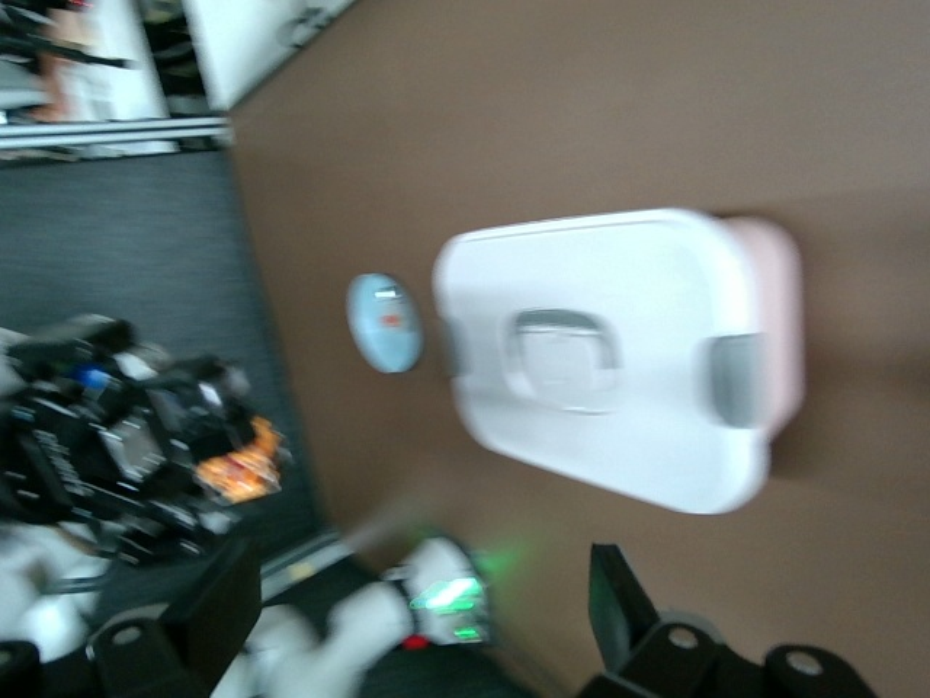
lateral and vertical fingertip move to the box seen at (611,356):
right 13.0 cm / up 2.1 cm
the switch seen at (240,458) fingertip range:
21.4 cm
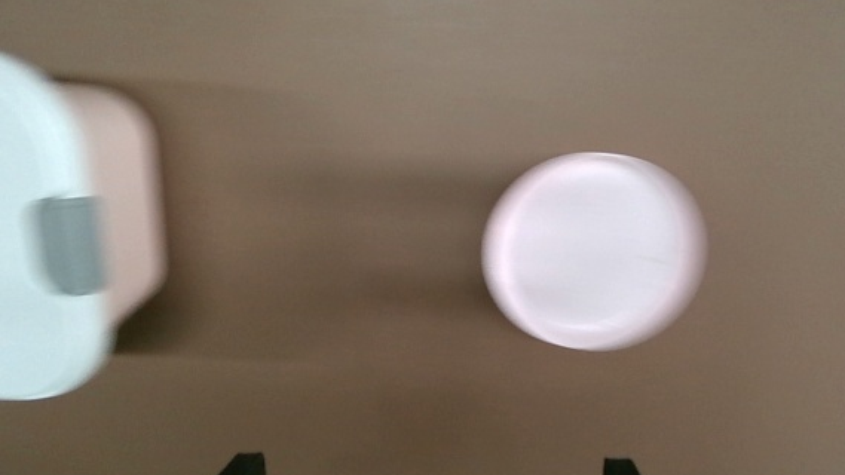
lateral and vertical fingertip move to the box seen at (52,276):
left 27.3 cm / up 2.4 cm
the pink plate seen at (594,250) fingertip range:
39.9 cm
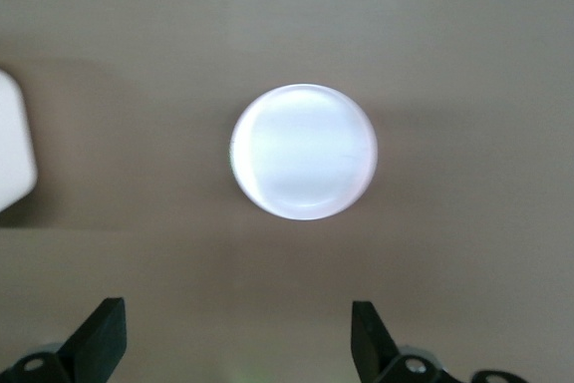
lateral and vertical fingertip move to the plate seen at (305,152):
right 6.4 cm / up 4.1 cm
